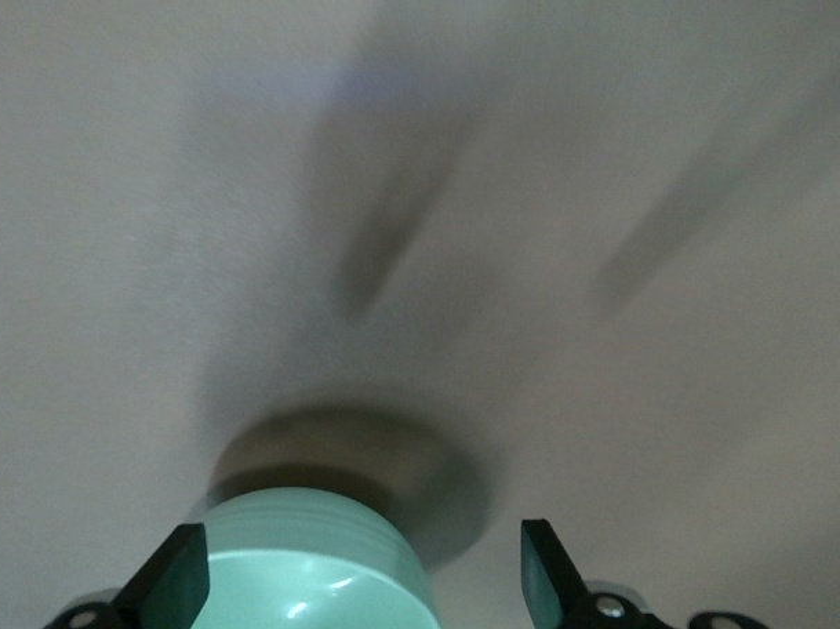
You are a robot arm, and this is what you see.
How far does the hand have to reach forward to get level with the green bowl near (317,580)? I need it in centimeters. The along-axis distance from the fingertips to the green bowl works out to 10.2 centimetres.
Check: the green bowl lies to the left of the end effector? yes
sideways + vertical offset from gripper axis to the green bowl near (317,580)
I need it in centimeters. To center the green bowl near (317,580) on the tool axis, the gripper moves 3.2 centimetres to the left and 8.0 centimetres down.
